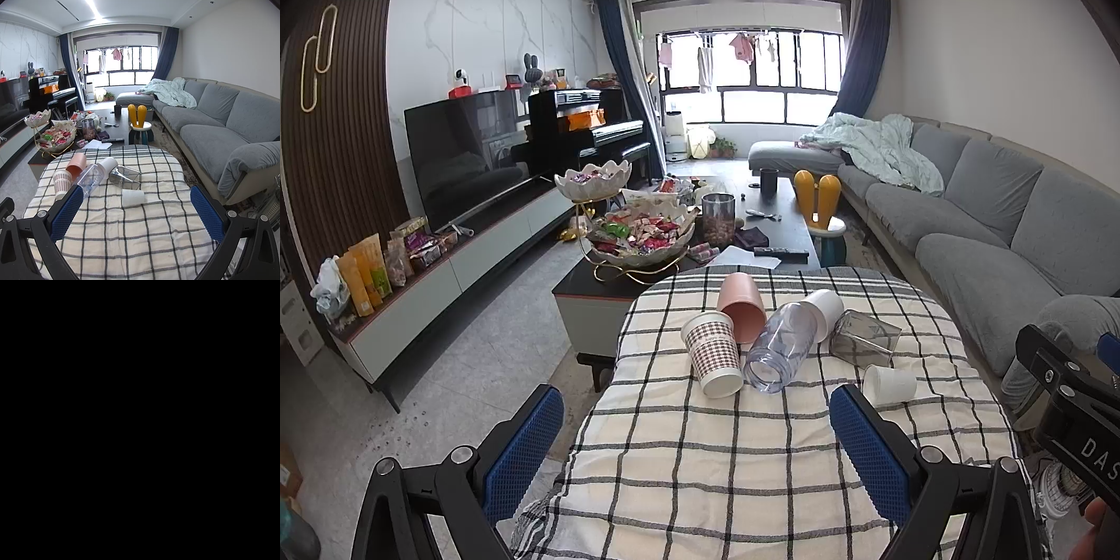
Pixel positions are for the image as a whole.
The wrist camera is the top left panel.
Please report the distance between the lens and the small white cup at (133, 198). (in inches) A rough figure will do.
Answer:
14 in
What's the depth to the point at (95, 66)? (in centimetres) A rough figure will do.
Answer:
385 cm
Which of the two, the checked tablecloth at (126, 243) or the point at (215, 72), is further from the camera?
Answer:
The point at (215, 72)
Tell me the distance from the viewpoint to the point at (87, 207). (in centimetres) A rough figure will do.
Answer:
34 cm
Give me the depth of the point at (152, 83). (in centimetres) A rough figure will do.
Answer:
292 cm
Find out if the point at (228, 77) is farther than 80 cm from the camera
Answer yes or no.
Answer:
Yes
